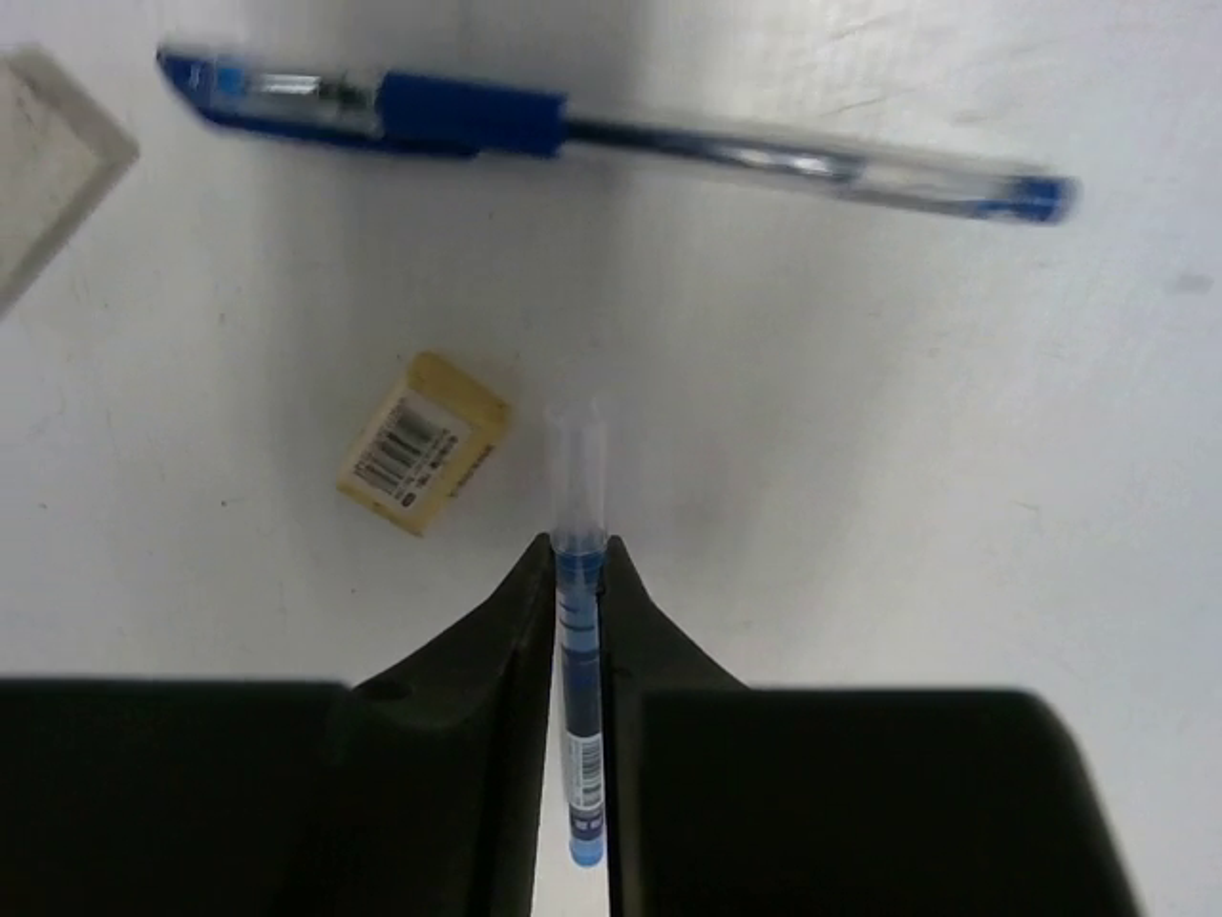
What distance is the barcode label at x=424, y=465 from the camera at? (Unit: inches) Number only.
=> 6
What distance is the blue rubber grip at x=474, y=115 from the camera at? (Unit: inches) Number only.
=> 5
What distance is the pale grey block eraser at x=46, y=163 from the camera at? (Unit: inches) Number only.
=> 5
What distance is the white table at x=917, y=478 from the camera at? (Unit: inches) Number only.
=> 6
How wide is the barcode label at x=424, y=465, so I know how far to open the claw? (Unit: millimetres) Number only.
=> 14
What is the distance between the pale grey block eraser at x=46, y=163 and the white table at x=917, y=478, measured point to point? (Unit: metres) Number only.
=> 0.17
